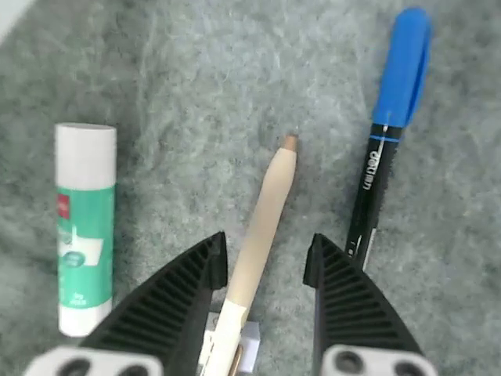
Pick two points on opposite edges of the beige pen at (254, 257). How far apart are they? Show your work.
Real size: about 1.2 cm
Edge pixels: (240, 252), (266, 261)
Size in pixels = sqrt((266 - 240)^2 + (261 - 252)^2) = 28 px
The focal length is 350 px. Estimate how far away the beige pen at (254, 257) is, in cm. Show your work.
Depth = focal length * real size / size in pixels = 350 * 1.2 / 28 = 15.0 cm
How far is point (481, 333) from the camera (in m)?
0.170
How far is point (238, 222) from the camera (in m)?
0.156
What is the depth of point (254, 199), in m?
0.154
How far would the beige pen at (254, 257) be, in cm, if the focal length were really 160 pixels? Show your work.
Depth = focal length * real size / size in pixels = 160 * 1.2 / 28 = 6.9 cm
